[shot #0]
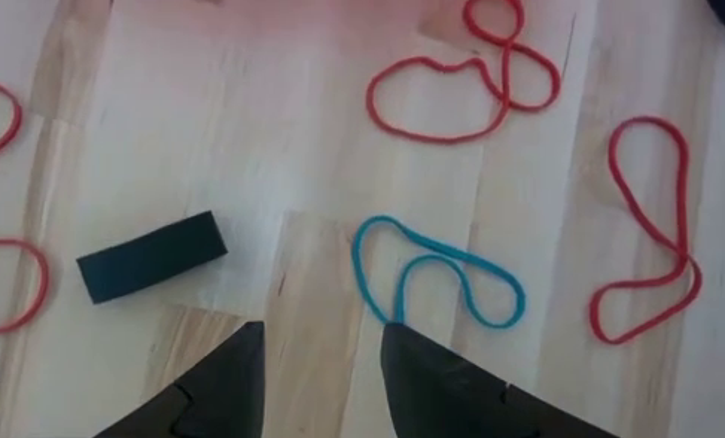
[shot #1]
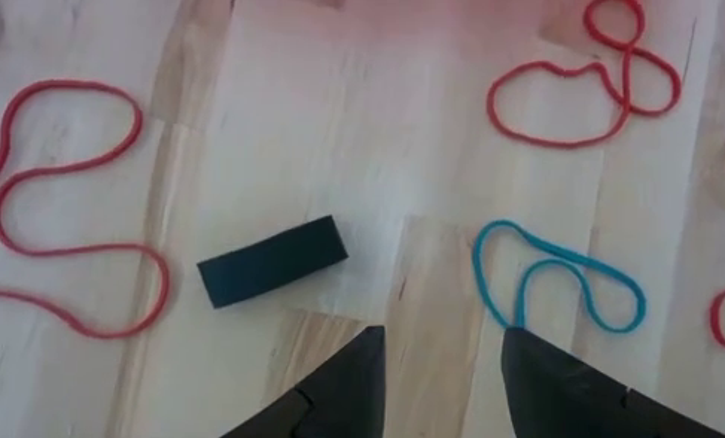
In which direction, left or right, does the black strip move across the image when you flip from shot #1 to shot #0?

Left.

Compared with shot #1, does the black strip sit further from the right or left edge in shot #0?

Right.

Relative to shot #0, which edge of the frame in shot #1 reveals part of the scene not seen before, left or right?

Left.

